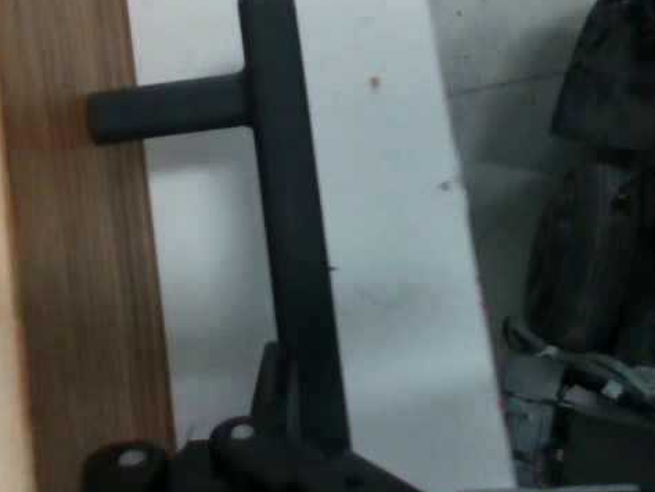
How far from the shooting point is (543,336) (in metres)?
0.673

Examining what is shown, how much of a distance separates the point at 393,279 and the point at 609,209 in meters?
0.400

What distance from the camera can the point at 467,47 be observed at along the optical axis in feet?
2.575

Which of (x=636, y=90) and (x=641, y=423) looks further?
(x=636, y=90)

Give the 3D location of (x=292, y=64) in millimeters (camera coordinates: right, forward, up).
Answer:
(-9, 228, 49)

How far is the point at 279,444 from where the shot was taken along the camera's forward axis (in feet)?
0.429

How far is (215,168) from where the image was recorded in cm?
27.2

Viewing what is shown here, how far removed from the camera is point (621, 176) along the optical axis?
24.59 inches

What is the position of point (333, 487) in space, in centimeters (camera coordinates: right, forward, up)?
(0.1, 11.5, -3.3)

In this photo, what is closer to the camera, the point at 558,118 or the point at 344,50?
the point at 344,50

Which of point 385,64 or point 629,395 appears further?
point 629,395

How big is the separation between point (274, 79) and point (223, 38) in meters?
0.059

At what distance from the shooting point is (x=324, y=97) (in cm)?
27.1

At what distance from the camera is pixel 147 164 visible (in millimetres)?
274

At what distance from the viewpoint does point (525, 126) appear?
0.775 meters

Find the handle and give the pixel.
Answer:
(294, 205)

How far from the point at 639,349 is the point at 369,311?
16.34 inches

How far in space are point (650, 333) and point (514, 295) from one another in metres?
0.164
